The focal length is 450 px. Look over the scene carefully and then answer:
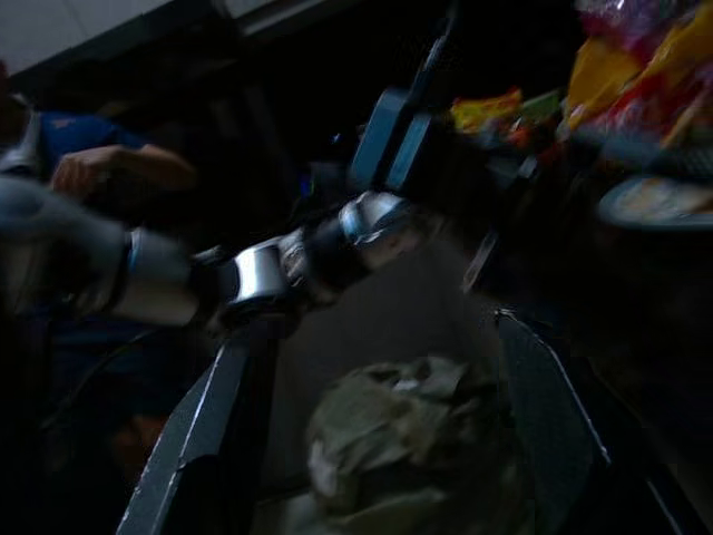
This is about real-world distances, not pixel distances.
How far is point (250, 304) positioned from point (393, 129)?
0.596 feet

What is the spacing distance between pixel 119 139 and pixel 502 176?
0.96 m

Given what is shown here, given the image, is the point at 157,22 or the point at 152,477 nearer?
the point at 152,477

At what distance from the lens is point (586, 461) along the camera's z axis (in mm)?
67

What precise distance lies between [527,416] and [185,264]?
0.29 meters

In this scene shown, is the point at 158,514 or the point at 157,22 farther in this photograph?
the point at 157,22

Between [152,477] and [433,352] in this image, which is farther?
[433,352]

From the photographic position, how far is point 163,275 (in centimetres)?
30.8

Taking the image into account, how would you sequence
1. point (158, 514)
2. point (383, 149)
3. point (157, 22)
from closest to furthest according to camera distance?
point (158, 514) → point (383, 149) → point (157, 22)

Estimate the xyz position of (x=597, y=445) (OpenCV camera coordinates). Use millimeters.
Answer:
(35, 27, 66)

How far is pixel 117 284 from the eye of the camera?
11.33 inches

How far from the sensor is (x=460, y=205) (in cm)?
23.5

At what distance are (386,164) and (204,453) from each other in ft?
0.57

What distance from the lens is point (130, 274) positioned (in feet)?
0.95

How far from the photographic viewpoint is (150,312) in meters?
0.31

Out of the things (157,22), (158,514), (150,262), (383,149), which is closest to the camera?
(158,514)

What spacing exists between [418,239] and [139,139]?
85.6 cm

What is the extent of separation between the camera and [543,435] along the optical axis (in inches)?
3.25

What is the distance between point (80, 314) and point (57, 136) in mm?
877

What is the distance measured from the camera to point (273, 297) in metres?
0.33

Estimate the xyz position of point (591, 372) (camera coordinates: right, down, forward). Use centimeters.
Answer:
(4.2, 2.0, 8.1)

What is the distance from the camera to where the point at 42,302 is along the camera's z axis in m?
0.26

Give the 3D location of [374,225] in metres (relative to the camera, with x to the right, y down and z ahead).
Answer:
(0.013, -0.026, 0.315)
